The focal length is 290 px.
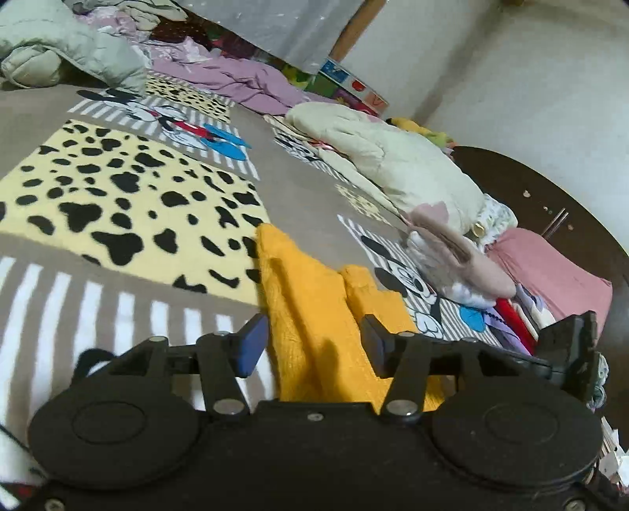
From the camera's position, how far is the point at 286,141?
86.1 cm

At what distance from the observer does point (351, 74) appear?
1.441 m

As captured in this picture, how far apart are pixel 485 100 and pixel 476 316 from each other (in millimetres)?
1510

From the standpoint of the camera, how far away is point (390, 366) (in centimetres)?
10.0

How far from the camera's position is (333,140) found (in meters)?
0.950

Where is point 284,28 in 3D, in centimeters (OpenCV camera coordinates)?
(-15.8, -111.9, 113.4)

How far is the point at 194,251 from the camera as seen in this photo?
0.234m

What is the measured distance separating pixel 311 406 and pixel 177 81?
40.25 inches

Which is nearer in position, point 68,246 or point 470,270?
point 68,246

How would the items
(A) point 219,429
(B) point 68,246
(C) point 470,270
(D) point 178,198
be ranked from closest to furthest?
(A) point 219,429 → (B) point 68,246 → (D) point 178,198 → (C) point 470,270

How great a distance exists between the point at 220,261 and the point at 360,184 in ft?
2.302

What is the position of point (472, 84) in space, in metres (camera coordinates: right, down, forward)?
(1.022, -1.102, 1.477)

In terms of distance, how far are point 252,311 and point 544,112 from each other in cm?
173.3

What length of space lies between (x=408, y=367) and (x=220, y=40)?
1598 millimetres

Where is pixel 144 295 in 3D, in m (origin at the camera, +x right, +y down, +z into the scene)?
(-0.114, 0.028, 0.169)

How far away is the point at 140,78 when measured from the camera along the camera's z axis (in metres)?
0.485

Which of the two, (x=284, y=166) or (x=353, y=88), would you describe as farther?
(x=353, y=88)

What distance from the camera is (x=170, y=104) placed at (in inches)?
21.15

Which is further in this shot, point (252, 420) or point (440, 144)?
point (440, 144)

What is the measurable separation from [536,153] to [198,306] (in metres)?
1.614

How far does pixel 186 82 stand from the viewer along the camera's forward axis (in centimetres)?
80.7

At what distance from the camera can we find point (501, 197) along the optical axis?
45.76 inches

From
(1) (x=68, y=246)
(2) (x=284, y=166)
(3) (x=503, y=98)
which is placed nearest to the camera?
(1) (x=68, y=246)
